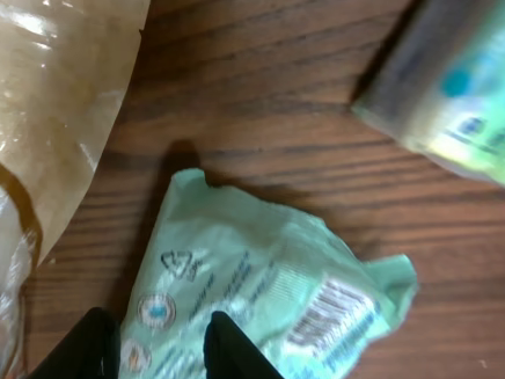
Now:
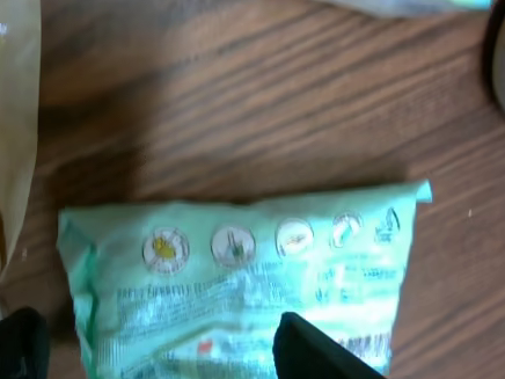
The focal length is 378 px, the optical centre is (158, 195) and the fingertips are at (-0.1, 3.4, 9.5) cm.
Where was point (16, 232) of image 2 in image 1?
[51, 244]
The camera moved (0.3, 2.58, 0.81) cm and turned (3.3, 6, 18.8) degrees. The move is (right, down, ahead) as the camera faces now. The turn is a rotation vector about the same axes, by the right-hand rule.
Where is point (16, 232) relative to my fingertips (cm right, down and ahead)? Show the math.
In image 1: (51, 244)
Lens distortion: small
Corrected for the turn = (51, 244) rotated by (-3.3, -6, -18.8) degrees = (32, 308)
Parallax in y = 308 − 232 = 76 px
Pixels from centre = 308 − 195 = 113 px
Depth = (focal length × move down − pixels from centre × move ahead) ÷ parallax = (378 × 2.58 − 113 × 0.81) ÷ 76 = (975.24 − 91.53) ÷ 76 = 883.71 ÷ 76 = 11.6 cm
Right of the camera = (x − centre x) × depth ÷ focal length = (16 − 158) × 11.6 ÷ 378 = -4.4 cm
Down from the camera = (y − centre y) × depth ÷ focal length = (232 − 195) × 11.6 ÷ 378 = 1.1 cm
Offset = (right, down, depth) − fingertips = (-4.4, 1.1, 11.6) − (-0.1, 3.4, 9.5) = (-4.3, -2.3, 2.1) cm
Between the fingers? no
